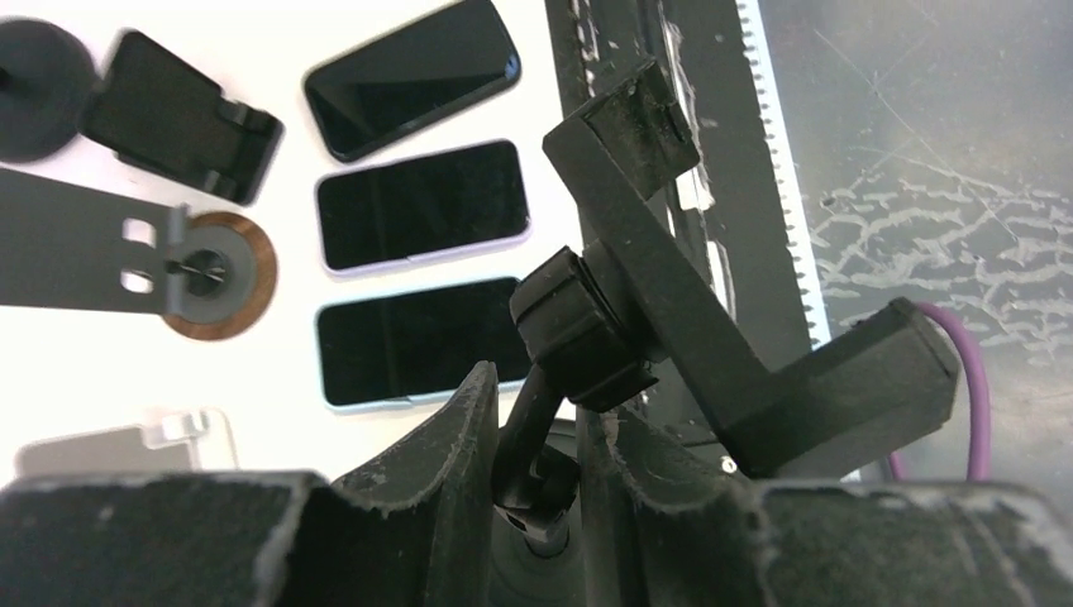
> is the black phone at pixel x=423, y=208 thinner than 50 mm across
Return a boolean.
false
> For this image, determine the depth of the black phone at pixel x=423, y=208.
374 mm
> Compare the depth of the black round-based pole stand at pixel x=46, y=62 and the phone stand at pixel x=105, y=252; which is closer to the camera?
the phone stand
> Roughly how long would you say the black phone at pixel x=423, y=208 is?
144 mm
